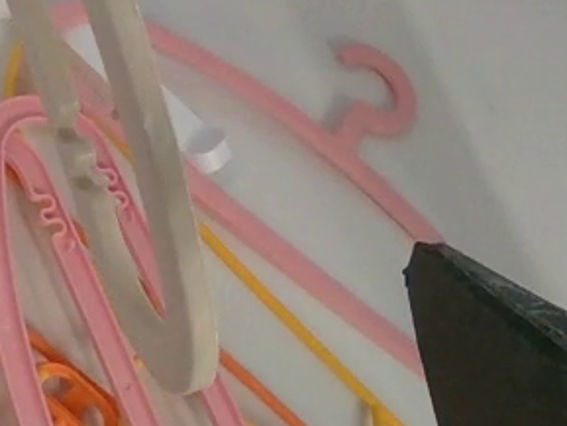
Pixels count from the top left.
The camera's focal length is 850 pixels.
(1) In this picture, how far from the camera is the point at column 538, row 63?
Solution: about 795 millimeters
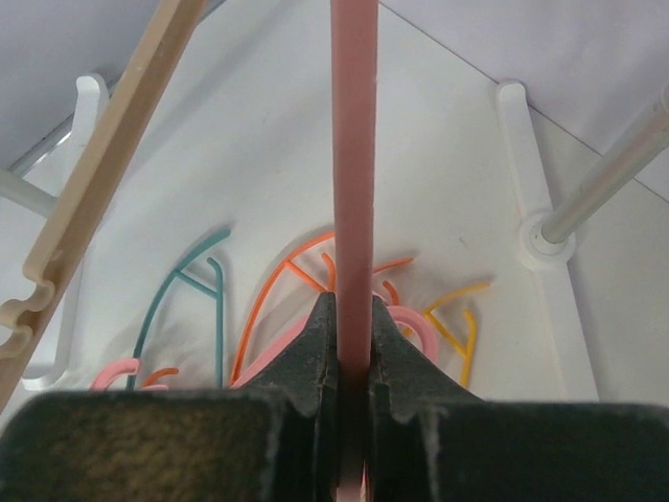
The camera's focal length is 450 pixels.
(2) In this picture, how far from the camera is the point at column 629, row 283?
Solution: about 441 millimeters
